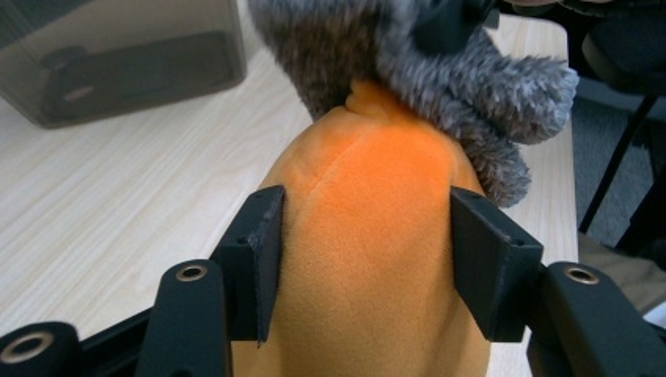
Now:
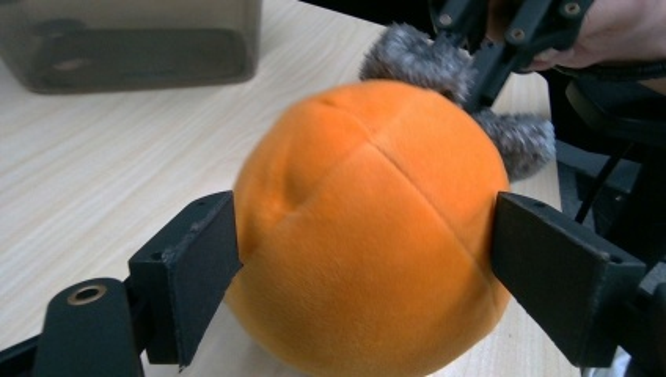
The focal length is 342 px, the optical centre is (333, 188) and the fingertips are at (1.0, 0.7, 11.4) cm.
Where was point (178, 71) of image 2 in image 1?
[170, 86]
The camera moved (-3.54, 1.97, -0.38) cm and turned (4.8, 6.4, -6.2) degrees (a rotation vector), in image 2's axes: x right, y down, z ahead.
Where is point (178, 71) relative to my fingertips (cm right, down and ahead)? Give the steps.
Same point in image 1: (170, 86)
Lens distortion: small
Without the rotation = (170, 86) rotated by (-4.8, -6.4, 6.2) degrees = (136, 92)
Disparity in x = 136 - 178 = -42 px
Pixels from centre = 136 - 333 = -197 px
Depth = (focal length * move right - pixels from centre * move ahead) / disparity = (342 * (-3.54) - (-197) * (-0.38)) / (-42) = (-1210.68 - 74.86) / (-42) = -1285.54 / (-42) = 30.6 cm
Right of the camera: about -13.9 cm
Down from the camera: about -10.6 cm
From the fingertips = (right, down, depth) - fingertips = (-13.9, -10.6, 30.6) - (1.0, 0.7, 11.4) = (-14.9, -11.3, 19.2) cm
Between the fingers? no
